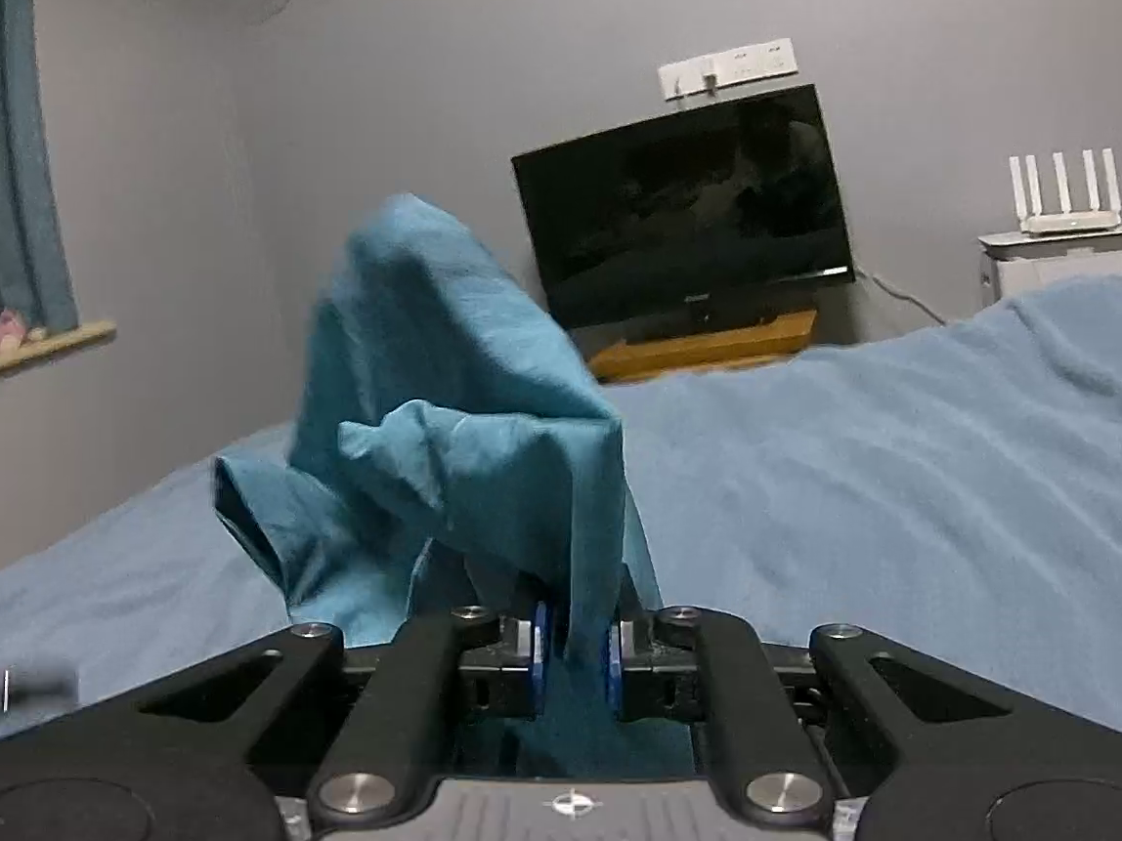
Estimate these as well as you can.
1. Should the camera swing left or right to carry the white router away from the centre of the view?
Left.
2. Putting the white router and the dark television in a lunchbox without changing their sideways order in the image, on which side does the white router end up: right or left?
Right.
